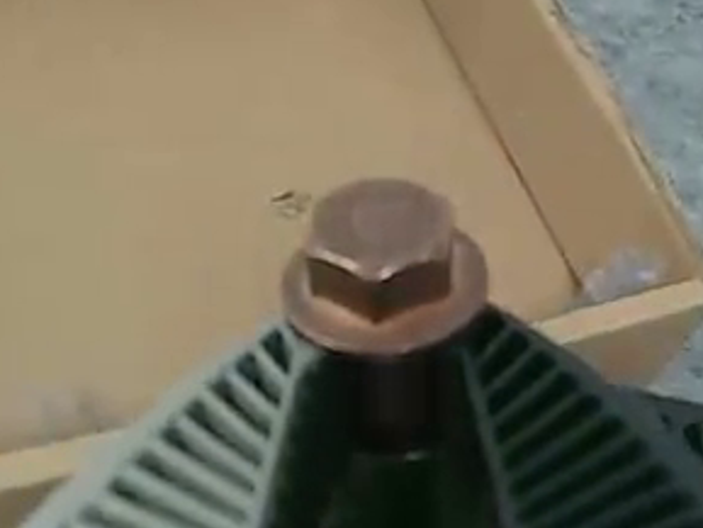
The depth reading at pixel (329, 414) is 11.4 centimetres.
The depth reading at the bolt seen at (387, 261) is 10.9 centimetres.
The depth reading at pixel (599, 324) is 19.8 centimetres.
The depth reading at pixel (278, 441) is 10.3 centimetres.
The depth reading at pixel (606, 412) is 9.8 centimetres.
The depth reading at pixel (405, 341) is 11.2 centimetres.
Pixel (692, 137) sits 27.8 centimetres from the camera.
